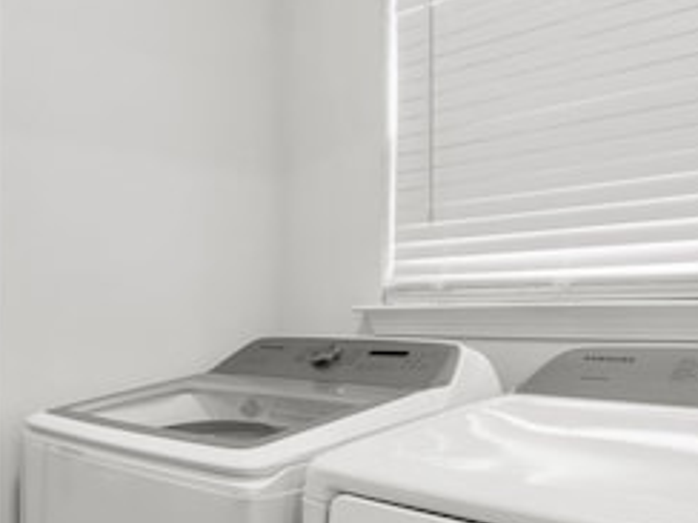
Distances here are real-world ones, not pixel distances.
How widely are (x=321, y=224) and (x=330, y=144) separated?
8.3 inches

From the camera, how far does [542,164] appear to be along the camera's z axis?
69.3 inches

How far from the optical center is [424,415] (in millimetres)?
1342

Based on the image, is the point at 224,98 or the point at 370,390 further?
the point at 224,98

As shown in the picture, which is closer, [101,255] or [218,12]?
[101,255]

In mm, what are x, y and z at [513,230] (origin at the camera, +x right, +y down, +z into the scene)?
(338, -62, 1782)

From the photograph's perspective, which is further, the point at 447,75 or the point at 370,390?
the point at 447,75

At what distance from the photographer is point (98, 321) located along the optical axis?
1.65m

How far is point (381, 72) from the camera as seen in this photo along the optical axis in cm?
200

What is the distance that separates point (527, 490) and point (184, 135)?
4.32 ft

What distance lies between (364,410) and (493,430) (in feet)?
0.67

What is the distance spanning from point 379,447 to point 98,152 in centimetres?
99

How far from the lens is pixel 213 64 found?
6.54 ft

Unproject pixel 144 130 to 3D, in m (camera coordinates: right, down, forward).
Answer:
(-0.49, -0.31, 1.79)

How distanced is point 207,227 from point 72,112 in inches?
18.0

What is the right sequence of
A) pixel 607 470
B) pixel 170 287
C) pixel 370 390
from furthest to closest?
pixel 170 287 → pixel 370 390 → pixel 607 470

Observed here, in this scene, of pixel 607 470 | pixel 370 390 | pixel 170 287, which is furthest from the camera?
pixel 170 287

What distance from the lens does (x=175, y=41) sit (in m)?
1.89

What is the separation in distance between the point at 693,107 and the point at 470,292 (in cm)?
55

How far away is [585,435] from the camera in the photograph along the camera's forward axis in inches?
45.0

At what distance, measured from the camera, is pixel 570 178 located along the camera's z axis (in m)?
1.72

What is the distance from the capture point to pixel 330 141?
6.84 ft

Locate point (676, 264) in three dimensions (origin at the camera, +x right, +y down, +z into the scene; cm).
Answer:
(59, 1, 159)
